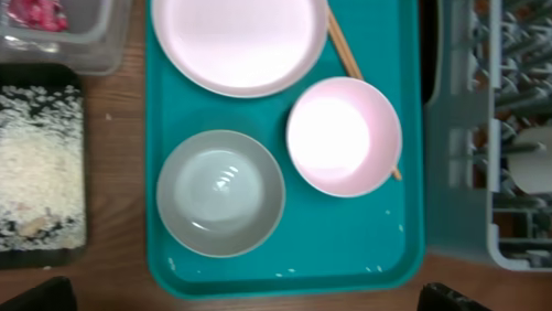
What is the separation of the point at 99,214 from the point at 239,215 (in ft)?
0.48

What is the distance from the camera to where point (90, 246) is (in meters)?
0.35

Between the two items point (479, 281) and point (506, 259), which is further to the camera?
point (479, 281)

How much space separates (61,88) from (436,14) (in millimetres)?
419

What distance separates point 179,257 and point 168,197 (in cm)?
6.6

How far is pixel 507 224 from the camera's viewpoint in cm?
43.2

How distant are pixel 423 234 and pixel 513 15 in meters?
0.30

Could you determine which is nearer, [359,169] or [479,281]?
[359,169]

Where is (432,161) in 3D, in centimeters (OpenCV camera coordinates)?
(17.3, 0.7, 41.2)

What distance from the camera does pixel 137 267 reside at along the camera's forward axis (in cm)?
35.8

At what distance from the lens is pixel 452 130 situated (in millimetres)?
389

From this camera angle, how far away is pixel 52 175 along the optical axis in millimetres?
344

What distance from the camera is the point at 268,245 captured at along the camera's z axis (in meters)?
0.39

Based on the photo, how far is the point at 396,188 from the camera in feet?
1.39

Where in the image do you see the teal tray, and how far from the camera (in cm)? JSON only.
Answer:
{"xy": [401, 245], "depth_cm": 41.9}

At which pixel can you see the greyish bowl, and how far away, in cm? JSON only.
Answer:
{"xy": [220, 192], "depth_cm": 37.3}

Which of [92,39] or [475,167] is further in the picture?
[475,167]

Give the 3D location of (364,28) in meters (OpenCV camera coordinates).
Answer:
(0.102, -0.149, 0.434)

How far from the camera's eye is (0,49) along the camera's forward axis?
0.941ft
